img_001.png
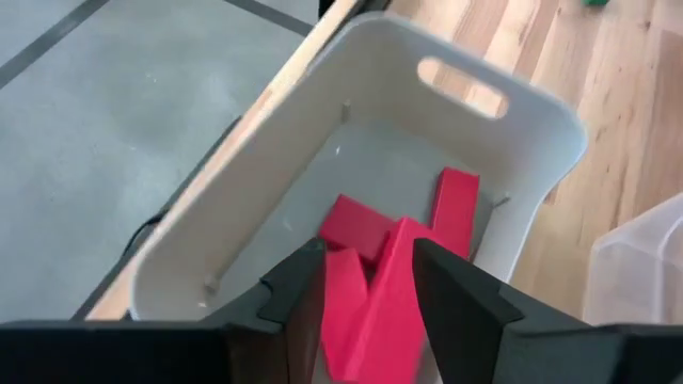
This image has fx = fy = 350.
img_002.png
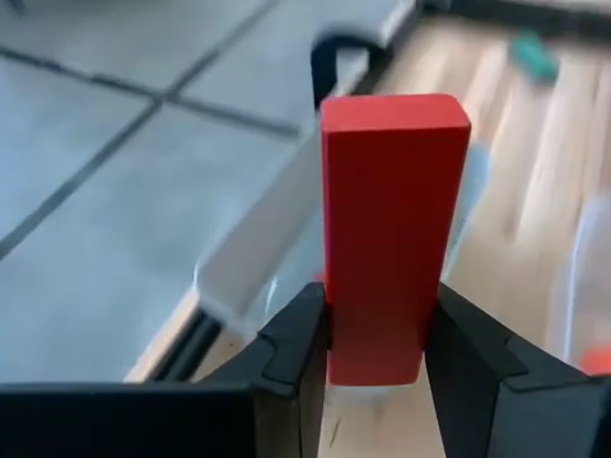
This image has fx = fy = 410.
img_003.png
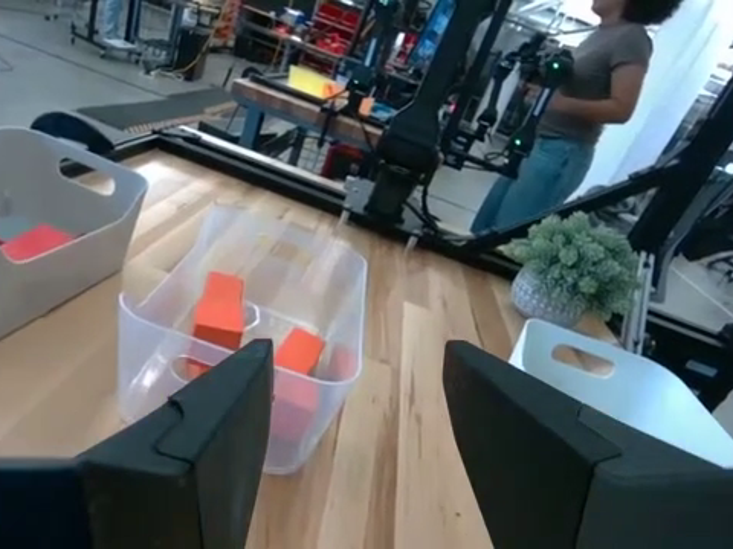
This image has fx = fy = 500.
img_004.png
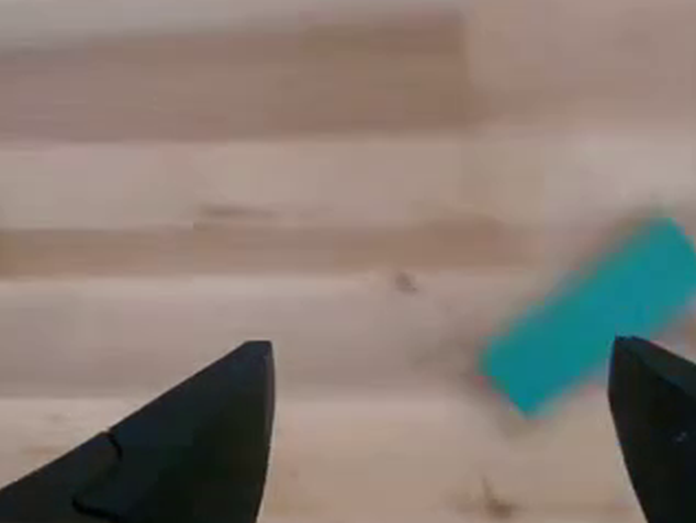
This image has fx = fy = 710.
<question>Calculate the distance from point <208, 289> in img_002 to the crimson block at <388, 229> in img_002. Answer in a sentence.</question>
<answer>It comes to 21.3 cm.</answer>
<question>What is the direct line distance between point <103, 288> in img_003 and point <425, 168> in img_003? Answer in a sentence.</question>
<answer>They're about 46.0 cm apart.</answer>
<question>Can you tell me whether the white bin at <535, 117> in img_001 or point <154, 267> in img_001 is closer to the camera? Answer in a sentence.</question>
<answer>Point <154, 267> in img_001 is closer.</answer>
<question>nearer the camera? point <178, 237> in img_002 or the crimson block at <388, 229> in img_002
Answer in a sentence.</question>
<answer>I'd say the crimson block at <388, 229> in img_002.</answer>
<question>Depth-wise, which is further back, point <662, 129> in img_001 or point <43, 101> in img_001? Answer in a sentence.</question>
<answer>Point <43, 101> in img_001 sits farther back.</answer>
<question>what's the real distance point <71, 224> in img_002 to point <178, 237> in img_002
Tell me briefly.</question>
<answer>~40.7 cm</answer>
